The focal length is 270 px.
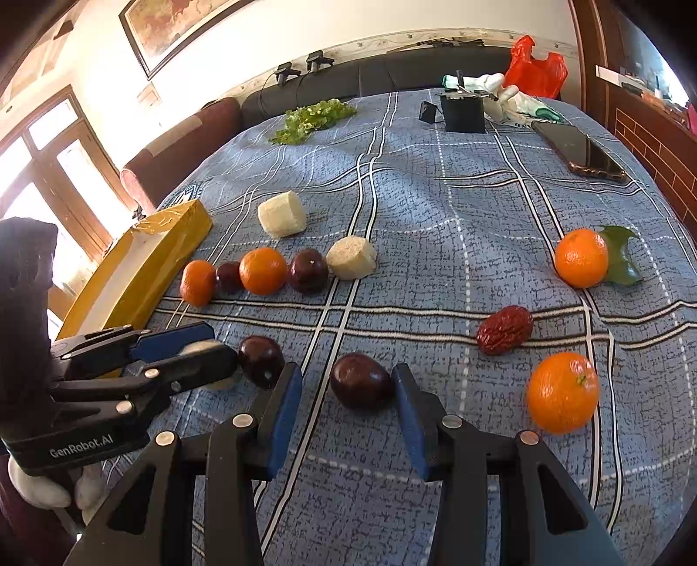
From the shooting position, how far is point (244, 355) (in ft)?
0.432

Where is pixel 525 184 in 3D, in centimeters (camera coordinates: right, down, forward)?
(15.2, -9.8, 17.2)

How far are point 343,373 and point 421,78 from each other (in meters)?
1.448

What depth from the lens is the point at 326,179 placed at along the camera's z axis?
0.874 ft

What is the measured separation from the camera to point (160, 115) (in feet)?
5.093

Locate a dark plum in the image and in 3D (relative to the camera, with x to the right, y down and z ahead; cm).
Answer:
(360, 381), at (0.7, 3.3, 10.6)

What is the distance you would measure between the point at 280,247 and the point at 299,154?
0.177 meters

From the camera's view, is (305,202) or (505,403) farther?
(305,202)

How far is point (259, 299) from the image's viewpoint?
18.8 centimetres

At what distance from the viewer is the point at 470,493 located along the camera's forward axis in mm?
45

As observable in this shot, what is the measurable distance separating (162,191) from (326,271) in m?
1.474

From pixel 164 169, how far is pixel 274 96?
0.760 meters

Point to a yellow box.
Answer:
(144, 261)

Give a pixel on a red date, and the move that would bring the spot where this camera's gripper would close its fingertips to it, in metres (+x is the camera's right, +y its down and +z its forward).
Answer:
(504, 330), offset (0.072, -0.023, -0.023)

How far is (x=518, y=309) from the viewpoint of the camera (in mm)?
110

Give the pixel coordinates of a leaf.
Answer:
(620,255)

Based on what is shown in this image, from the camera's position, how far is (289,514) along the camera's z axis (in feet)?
0.305

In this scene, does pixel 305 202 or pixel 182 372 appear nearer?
pixel 182 372

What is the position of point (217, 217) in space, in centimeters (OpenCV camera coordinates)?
(-16.5, -10.8, 30.8)

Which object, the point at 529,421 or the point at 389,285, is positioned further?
the point at 389,285

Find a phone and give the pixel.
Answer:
(580, 150)

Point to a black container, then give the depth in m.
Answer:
(463,112), 0.243 m

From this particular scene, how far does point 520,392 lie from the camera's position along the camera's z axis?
0.324 ft
